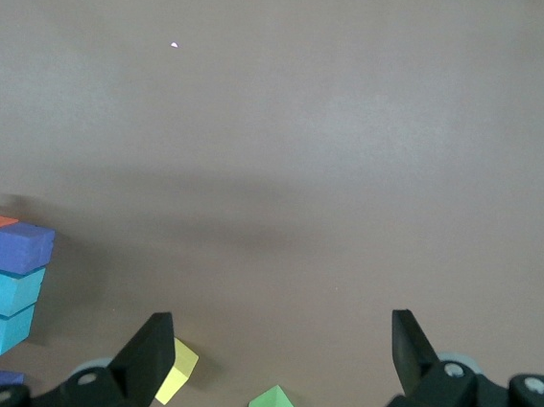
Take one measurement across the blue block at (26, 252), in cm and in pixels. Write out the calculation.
Real span ≈ 8.1 cm
Opposite edges: (26, 223), (26, 273)
Apparent span = 273 − 223 = 50 px
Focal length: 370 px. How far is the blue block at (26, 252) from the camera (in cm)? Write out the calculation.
Depth = focal length × real span / apparent span = 370 × 8.1 / 50 = 59.9 cm
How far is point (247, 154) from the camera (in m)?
0.60
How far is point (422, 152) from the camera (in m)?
0.60
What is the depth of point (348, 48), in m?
0.59
